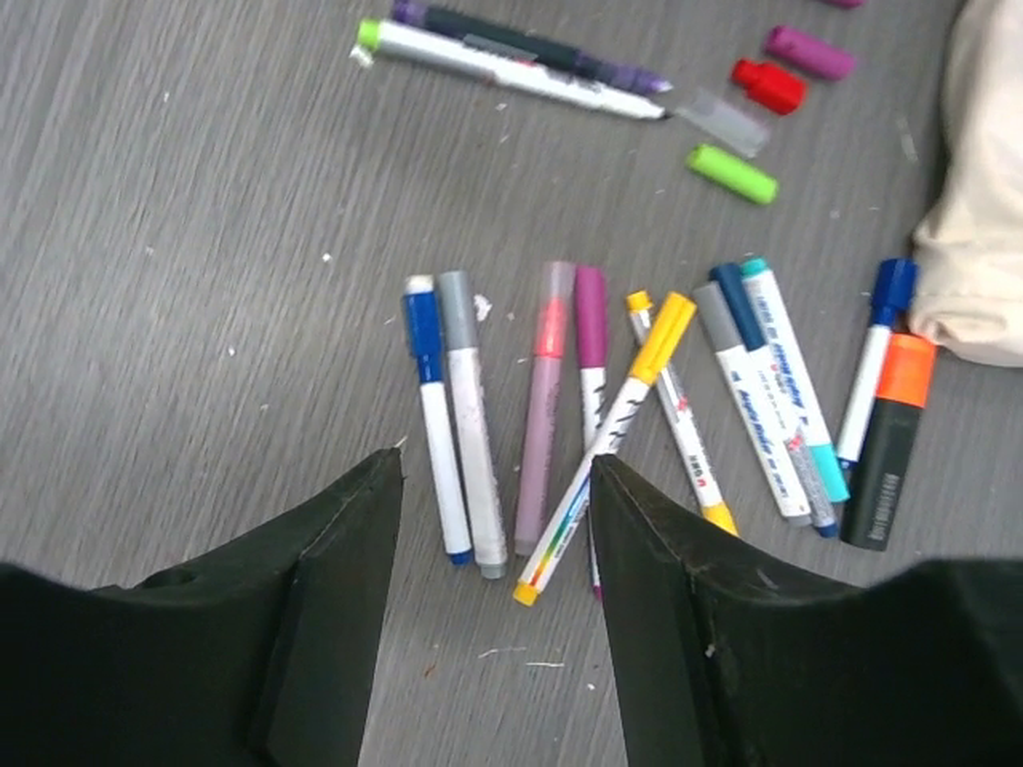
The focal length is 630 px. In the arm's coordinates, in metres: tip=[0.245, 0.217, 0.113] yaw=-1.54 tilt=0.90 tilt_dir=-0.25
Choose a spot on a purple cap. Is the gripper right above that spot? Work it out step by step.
Purple cap: at (592, 291)
Going straight down, the gripper lands at: (410, 431)
Gap right in the image ≈ 0.073 m
Gap up in the image ≈ 0.056 m
Image right, in the arm's axes = (cos(yaw), sin(yaw)) = (cos(-1.54), sin(-1.54)) = (0.031, -1.000)
Image up, in the arm's axes = (-sin(yaw), cos(yaw)) = (1.000, 0.031)
Move = gap right × image right + gap up × image up = 0.073 × (0.031, -1.000) + 0.056 × (1.000, 0.031) = (0.058, -0.071) m
Goal = tip + move = (0.245, 0.217) + (0.058, -0.071) = (0.303, 0.146) m
Distance to move = √(0.058² + (-0.071)²) = 0.092 m
Lined up (within 0.02 m)? 0.092 ≥ 0.02, so no
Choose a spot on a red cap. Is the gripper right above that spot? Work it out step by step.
Red cap: at (776, 88)
Going straight down, the gripper lands at: (410, 431)
Gap right in the image ≈ 0.163 m
Gap up in the image ≈ 0.150 m
Image right, in the arm's axes = (cos(yaw), sin(yaw)) = (cos(-1.54), sin(-1.54)) = (0.031, -1.000)
Image up, in the arm's axes = (-sin(yaw), cos(yaw)) = (1.000, 0.031)
Move = gap right × image right + gap up × image up = 0.163 × (0.031, -1.000) + 0.150 × (1.000, 0.031) = (0.155, -0.158) m
Goal = tip + move = (0.245, 0.217) + (0.155, -0.158) = (0.400, 0.059) m
Distance to move = √(0.155² + (-0.158)²) = 0.221 m
Lined up (within 0.02 m)? 0.221 ≥ 0.02, so no
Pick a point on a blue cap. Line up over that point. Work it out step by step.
Blue cap: at (897, 272)
Going straight down, the gripper lands at: (410, 431)
Gap right in the image ≈ 0.233 m
Gap up in the image ≈ 0.071 m
Image right, in the arm's axes = (cos(yaw), sin(yaw)) = (cos(-1.54), sin(-1.54)) = (0.031, -1.000)
Image up, in the arm's axes = (-sin(yaw), cos(yaw)) = (1.000, 0.031)
Move = gap right × image right + gap up × image up = 0.233 × (0.031, -1.000) + 0.071 × (1.000, 0.031) = (0.078, -0.231) m
Goal = tip + move = (0.245, 0.217) + (0.078, -0.231) = (0.323, -0.014) m
Distance to move = √(0.078² + (-0.231)²) = 0.244 m
Lined up to begin with (within 0.02 m)? 0.244 ≥ 0.02, so no
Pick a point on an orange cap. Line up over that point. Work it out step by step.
Orange cap: at (911, 355)
Going straight down, the gripper lands at: (410, 431)
Gap right in the image ≈ 0.237 m
Gap up in the image ≈ 0.031 m
Image right, in the arm's axes = (cos(yaw), sin(yaw)) = (cos(-1.54), sin(-1.54)) = (0.031, -1.000)
Image up, in the arm's axes = (-sin(yaw), cos(yaw)) = (1.000, 0.031)
Move = gap right × image right + gap up × image up = 0.237 × (0.031, -1.000) + 0.031 × (1.000, 0.031) = (0.038, -0.236) m
Goal = tip + move = (0.245, 0.217) + (0.038, -0.236) = (0.283, -0.019) m
Distance to move = √(0.038² + (-0.236)²) = 0.239 m
Lined up to begin with (within 0.02 m)? 0.239 ≥ 0.02, so no
